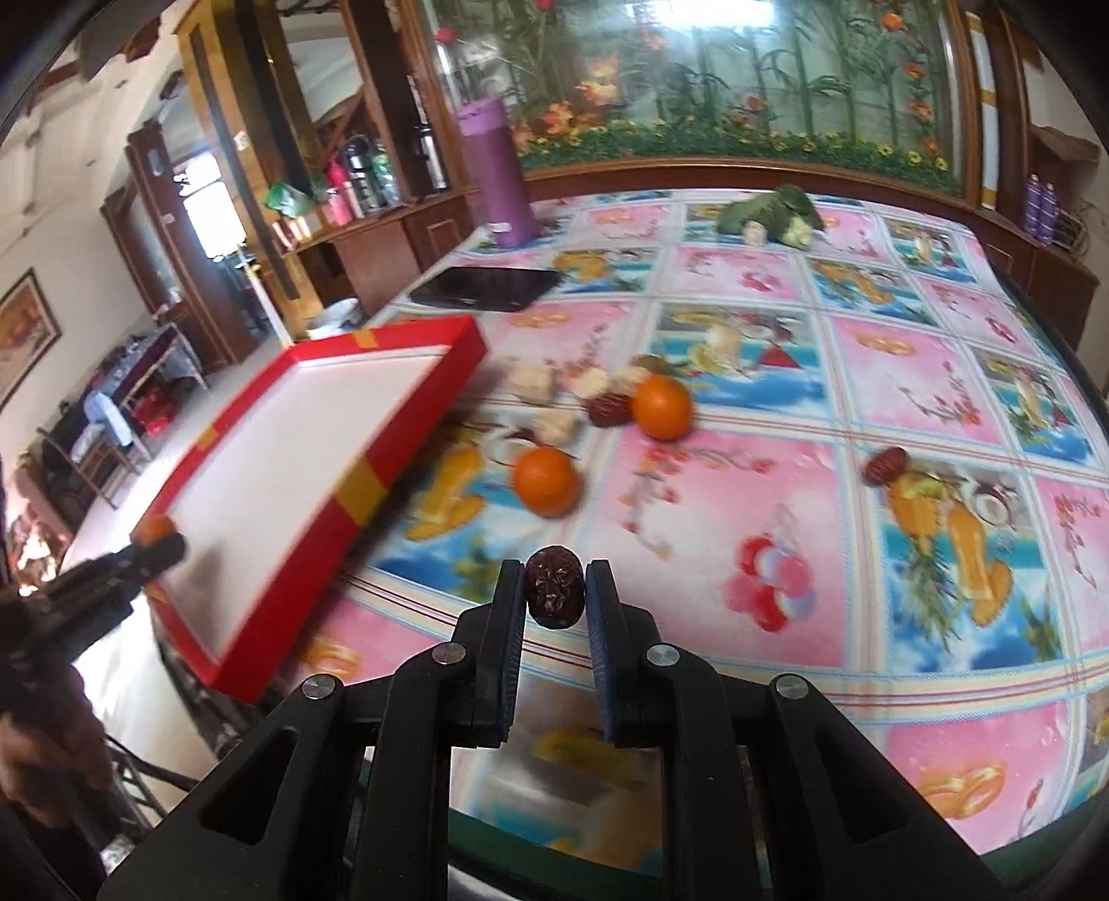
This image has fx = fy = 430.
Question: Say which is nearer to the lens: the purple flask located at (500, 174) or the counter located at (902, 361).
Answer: counter

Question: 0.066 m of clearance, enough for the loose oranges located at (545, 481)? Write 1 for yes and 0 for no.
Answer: 1

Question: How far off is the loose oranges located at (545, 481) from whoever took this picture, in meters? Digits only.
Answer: 0.192

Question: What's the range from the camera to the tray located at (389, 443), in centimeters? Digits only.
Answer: 20.8

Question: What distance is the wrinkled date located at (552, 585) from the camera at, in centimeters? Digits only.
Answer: 11.6

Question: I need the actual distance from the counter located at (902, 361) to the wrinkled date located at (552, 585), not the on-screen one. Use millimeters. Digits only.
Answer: 302

